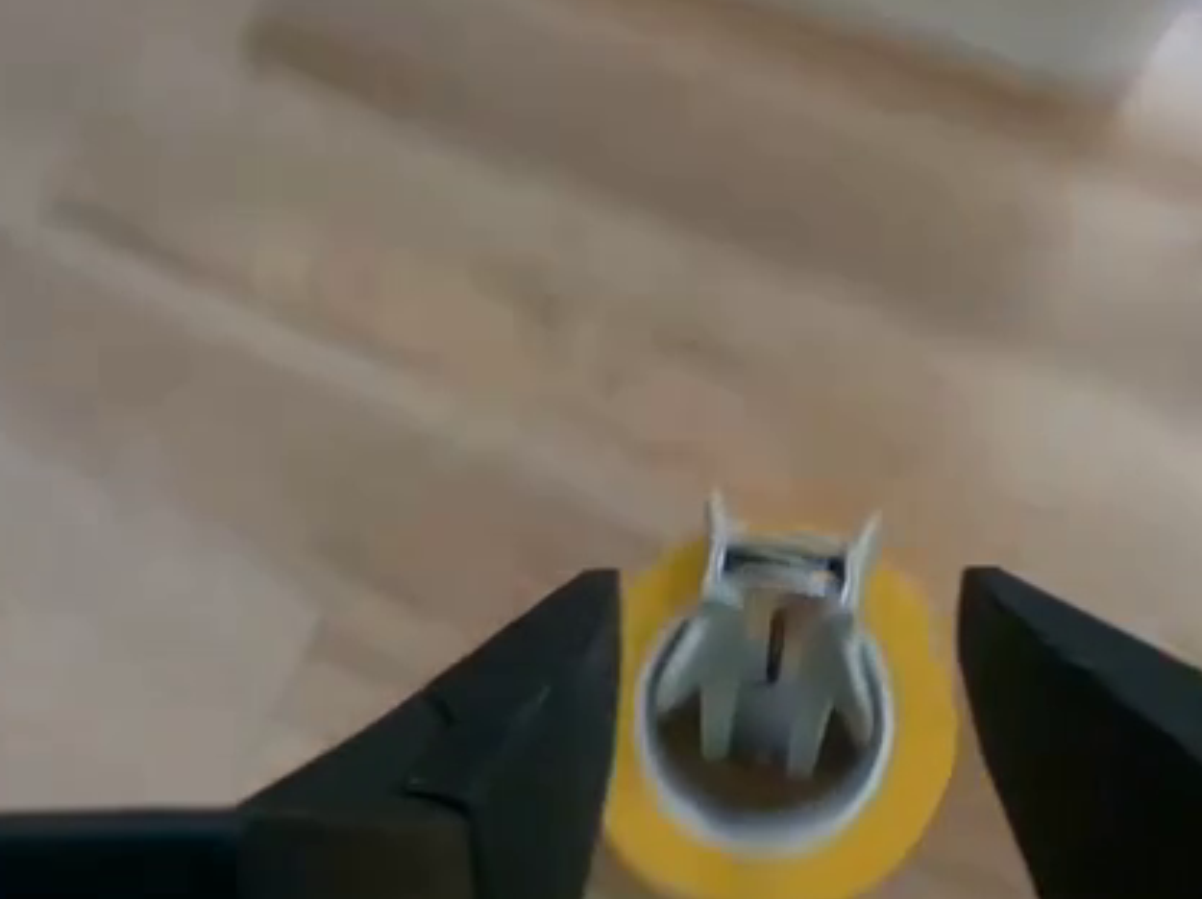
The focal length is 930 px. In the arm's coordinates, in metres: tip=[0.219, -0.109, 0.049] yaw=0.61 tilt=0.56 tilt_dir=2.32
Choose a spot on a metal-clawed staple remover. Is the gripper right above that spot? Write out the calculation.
Metal-clawed staple remover: at (771, 649)
Where the gripper would land: (809, 607)
Offset right in the image ≈ -0.006 m
Offset up in the image ≈ -0.007 m
Image right, in the arm's axes = (cos(yaw), sin(yaw)) = (cos(0.61), sin(0.61)) = (0.820, 0.573)
Image up, in the arm's axes = (-sin(yaw), cos(yaw)) = (-0.573, 0.820)
Move = offset right × image right + offset up × image up = -0.006 × (0.820, 0.573) + (-0.007) × (-0.573, 0.820) = (-0.001, -0.009) m
Target = tip + move = (0.219, -0.109) + (-0.001, -0.009) = (0.218, -0.118) m
Distance to move = √((-0.001)² + (-0.009)²) = 0.009 m
Lined up (within 0.02 m)? 0.009 < 0.02, so yes
